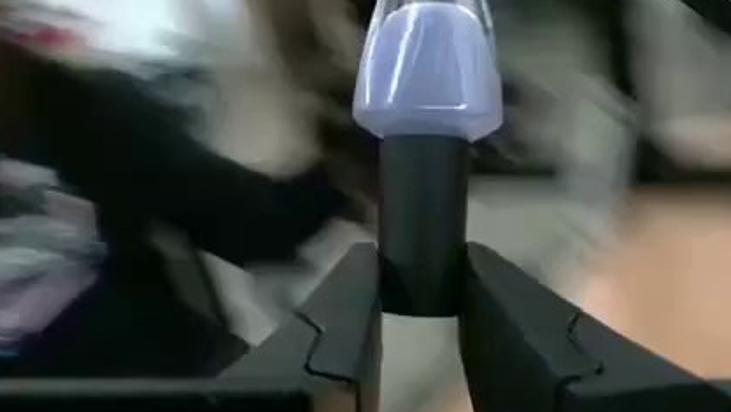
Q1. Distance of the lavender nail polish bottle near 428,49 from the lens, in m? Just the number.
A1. 0.096

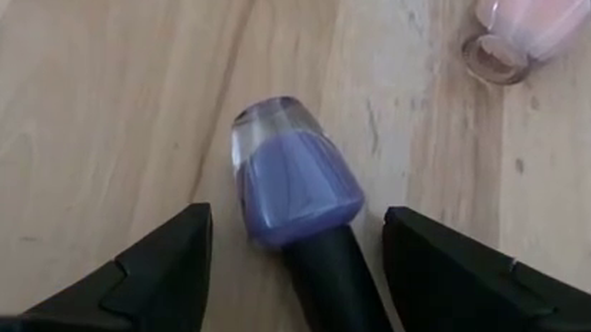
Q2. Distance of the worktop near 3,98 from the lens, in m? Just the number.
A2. 0.117

